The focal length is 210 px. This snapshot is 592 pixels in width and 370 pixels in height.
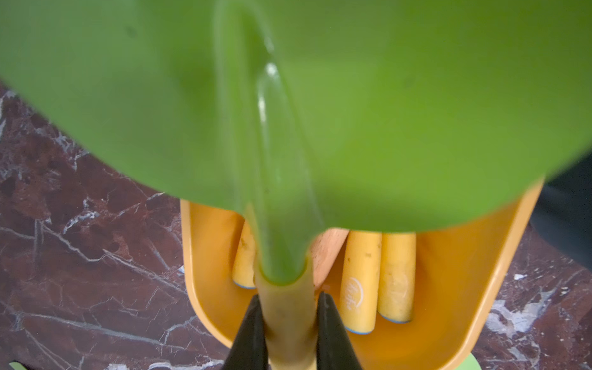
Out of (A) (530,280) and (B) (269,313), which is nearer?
(B) (269,313)

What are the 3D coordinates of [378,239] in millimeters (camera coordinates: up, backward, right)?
(-33, -139, 53)

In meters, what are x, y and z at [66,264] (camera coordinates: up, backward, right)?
(-0.083, -0.235, -0.258)

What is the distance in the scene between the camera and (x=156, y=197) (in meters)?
0.197

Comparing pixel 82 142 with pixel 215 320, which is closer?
pixel 215 320

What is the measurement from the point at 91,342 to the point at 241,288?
26.4 centimetres

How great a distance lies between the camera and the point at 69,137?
0.196 m

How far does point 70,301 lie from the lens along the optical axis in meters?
0.249

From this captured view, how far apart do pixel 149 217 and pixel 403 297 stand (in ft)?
0.735

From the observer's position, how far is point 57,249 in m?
0.232

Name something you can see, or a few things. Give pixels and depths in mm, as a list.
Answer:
- yellow box [468,292]: 116 mm

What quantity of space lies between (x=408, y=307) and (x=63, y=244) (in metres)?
0.338

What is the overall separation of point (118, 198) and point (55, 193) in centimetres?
7.5

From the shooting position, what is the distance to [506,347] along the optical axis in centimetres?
18.2

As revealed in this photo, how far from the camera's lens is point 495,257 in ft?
0.333

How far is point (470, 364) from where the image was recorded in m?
0.176

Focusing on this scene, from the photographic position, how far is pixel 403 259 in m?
0.140

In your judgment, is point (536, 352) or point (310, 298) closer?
point (310, 298)
